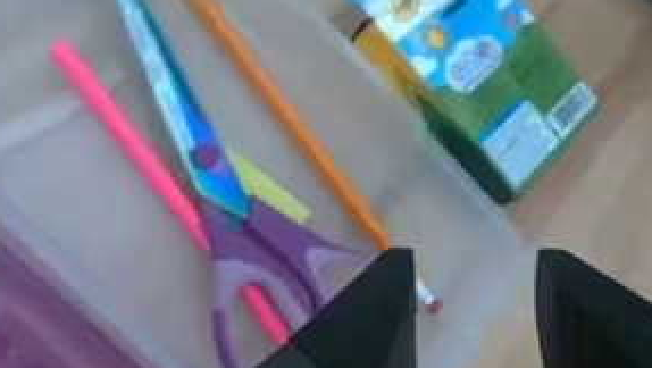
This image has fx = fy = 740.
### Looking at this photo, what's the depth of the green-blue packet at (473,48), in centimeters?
31.6 centimeters

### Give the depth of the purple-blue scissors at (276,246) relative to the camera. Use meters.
0.277 meters

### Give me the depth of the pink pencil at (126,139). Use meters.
0.281 meters

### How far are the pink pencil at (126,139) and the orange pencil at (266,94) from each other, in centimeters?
5.8 centimeters

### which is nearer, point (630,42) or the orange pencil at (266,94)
the orange pencil at (266,94)

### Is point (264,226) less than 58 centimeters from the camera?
yes

